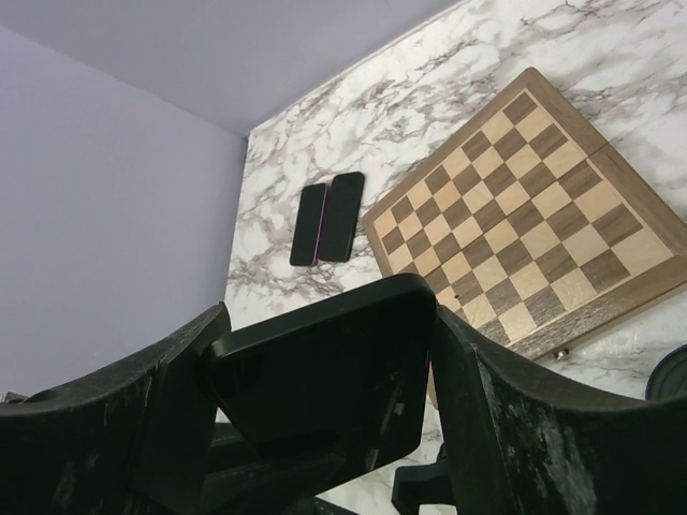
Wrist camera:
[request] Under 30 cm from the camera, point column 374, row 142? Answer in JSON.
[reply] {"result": false}
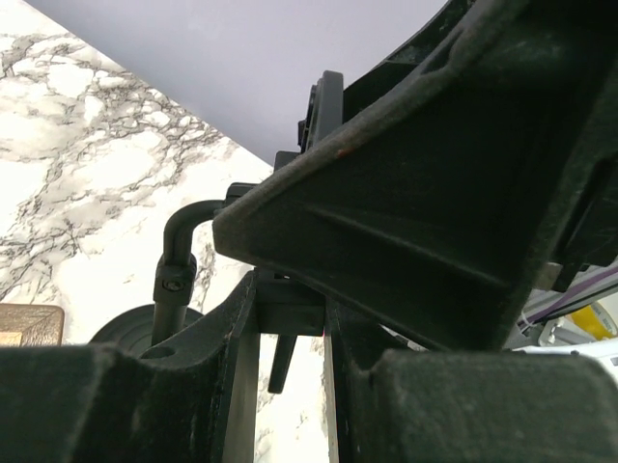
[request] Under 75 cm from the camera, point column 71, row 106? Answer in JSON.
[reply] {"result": true}
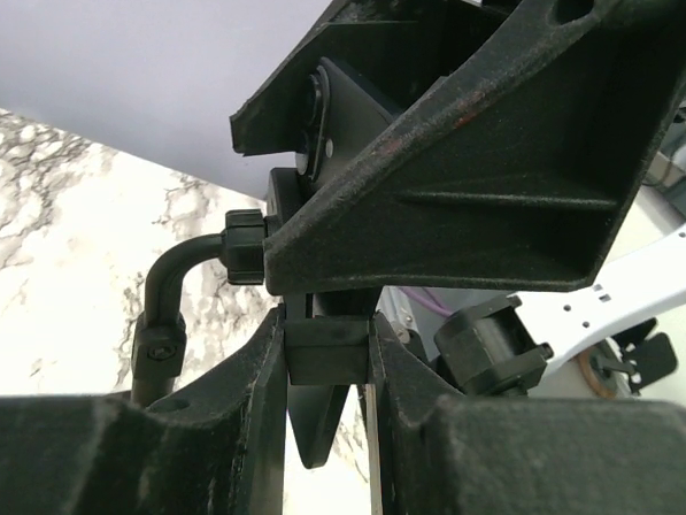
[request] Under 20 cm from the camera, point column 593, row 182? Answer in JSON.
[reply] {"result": true}
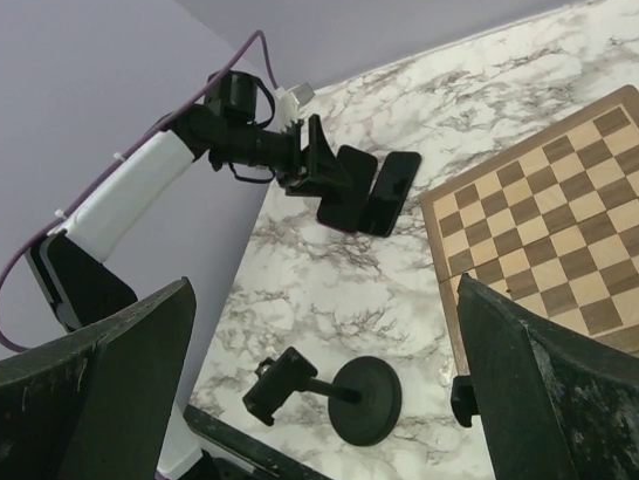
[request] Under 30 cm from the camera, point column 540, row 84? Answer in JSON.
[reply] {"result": false}
